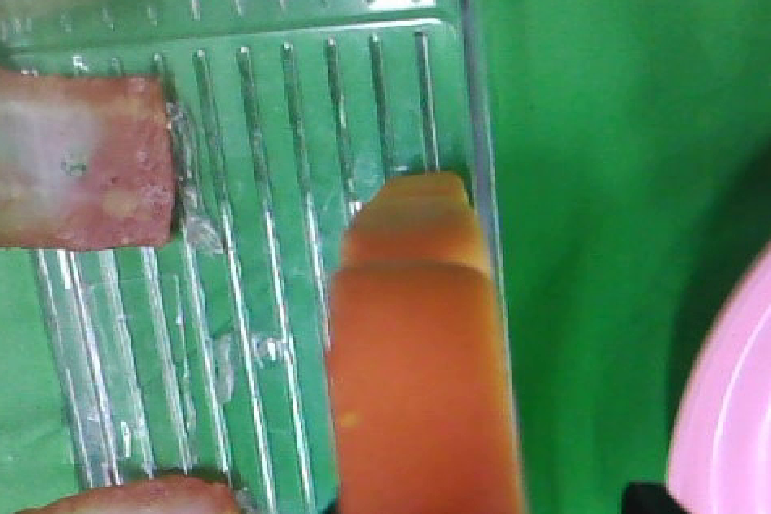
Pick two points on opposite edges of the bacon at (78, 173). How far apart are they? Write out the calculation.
Real size ≈ 4.3 cm
Opposite edges: (78, 78), (78, 249)
Apparent size = 249 − 78 = 171 px
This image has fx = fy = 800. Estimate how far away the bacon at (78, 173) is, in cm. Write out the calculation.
Distance from the camera = focal length × real size / apparent size = 800 × 4.3 / 171 = 20.1 cm
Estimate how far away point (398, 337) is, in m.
0.08
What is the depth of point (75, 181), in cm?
20.4
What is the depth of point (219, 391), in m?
0.22
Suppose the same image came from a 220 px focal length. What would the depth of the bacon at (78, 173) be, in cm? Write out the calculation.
Distance from the camera = focal length × real size / apparent size = 220 × 4.3 / 171 = 5.5 cm
